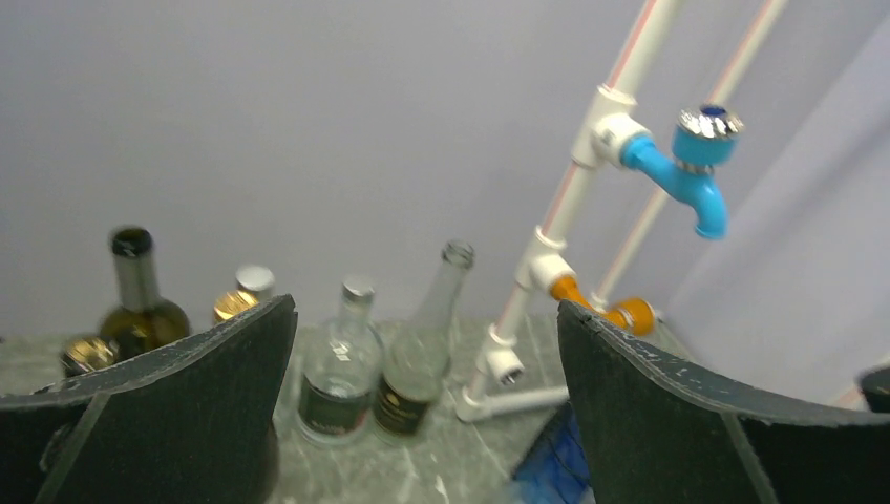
(1) Compared with the jaws, is the wine bottle at (x=418, y=354) on the left or the right?
Solution: left
(2) Compared with the jaws, is the silver cap at (x=708, y=121) on the left or the right?
Solution: right
(3) How far does the TCP still need to travel forward to reach the level of the wine bottle at (x=418, y=354), in metres?
Solution: about 0.152 m
